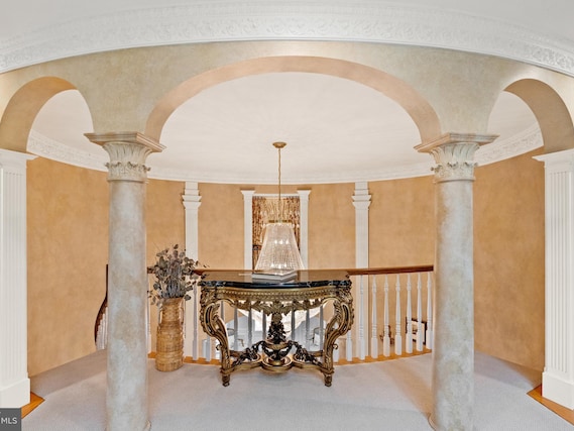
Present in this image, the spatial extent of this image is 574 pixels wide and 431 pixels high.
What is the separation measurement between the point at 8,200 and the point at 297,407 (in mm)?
2716

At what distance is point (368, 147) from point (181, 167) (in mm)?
3297

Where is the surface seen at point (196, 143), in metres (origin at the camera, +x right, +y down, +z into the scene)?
(-1.19, -0.94, 4.27)

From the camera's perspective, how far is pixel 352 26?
2.11m

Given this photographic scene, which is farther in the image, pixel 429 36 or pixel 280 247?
pixel 280 247

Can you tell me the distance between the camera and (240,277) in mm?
2863

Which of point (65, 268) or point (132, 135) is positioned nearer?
point (132, 135)

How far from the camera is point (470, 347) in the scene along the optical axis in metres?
2.24

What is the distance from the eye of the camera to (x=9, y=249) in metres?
2.44

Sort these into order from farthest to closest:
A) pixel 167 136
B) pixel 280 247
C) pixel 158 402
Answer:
pixel 167 136, pixel 280 247, pixel 158 402

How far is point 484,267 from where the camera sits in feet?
15.2

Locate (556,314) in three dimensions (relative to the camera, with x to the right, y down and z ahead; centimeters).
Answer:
(217, 80, 275)

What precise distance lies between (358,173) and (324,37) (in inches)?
179

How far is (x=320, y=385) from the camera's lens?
2843 millimetres

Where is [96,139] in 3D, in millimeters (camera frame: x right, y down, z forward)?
(-1213, -480, 2051)

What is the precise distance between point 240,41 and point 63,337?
13.9 feet

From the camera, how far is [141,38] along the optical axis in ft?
6.84

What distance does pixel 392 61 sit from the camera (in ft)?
7.12

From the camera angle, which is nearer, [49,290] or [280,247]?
[280,247]

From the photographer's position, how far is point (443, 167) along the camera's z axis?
2256 mm

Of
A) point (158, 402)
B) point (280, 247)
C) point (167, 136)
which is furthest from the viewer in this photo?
point (167, 136)

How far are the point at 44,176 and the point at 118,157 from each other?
2.65m

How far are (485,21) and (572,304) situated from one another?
222 cm
